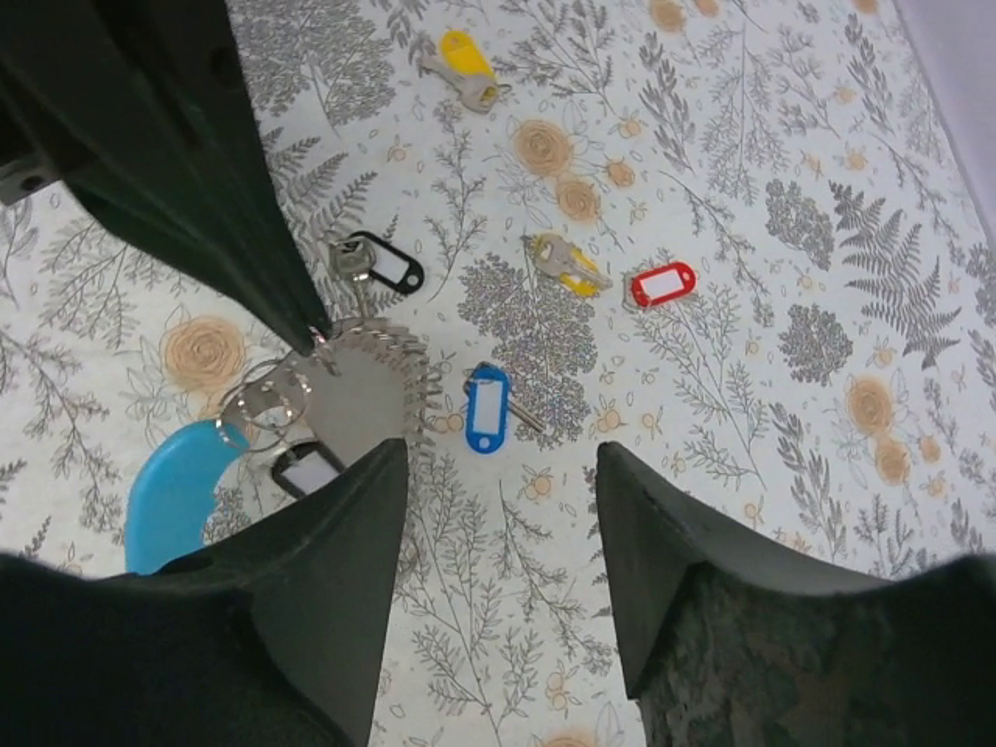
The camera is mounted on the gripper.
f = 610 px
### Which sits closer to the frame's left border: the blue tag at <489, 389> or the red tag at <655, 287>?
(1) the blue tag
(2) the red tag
1

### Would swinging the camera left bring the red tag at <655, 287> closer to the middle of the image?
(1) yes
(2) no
2

